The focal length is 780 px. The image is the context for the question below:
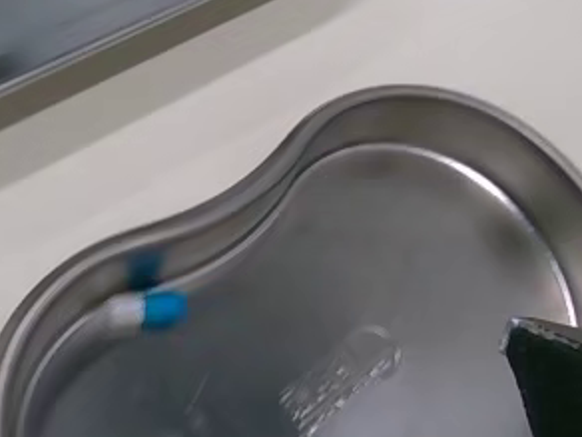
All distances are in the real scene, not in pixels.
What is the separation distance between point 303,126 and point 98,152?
0.184 ft

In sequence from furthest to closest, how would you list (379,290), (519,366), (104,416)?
(379,290)
(104,416)
(519,366)

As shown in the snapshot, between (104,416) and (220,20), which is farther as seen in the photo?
(220,20)

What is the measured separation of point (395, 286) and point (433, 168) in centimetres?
4.0

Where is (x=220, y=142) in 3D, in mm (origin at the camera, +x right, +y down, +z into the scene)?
(-21, -21, 222)

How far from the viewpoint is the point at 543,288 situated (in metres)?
0.23

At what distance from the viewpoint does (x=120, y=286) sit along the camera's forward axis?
0.598 ft

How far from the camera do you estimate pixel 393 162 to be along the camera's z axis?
23.1 centimetres

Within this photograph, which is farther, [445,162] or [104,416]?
[445,162]

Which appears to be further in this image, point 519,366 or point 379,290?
point 379,290

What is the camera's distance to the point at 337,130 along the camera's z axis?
21.9 cm

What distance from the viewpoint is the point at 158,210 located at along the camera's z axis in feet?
0.68

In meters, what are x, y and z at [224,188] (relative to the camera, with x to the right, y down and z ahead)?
(-0.019, -0.008, 0.215)

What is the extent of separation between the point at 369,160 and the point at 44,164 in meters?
0.09

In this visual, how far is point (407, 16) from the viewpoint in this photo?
0.27 m

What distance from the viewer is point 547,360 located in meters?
0.10

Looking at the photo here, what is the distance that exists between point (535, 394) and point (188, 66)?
159mm

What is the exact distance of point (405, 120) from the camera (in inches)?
9.08

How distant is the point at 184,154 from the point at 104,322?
0.06 metres

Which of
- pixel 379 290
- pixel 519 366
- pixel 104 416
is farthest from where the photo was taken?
pixel 379 290

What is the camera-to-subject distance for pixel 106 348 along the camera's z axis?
0.18 meters

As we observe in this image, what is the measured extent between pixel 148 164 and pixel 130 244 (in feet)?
0.13

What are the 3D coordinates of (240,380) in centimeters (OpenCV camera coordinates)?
(-1.3, 4.0, 19.0)
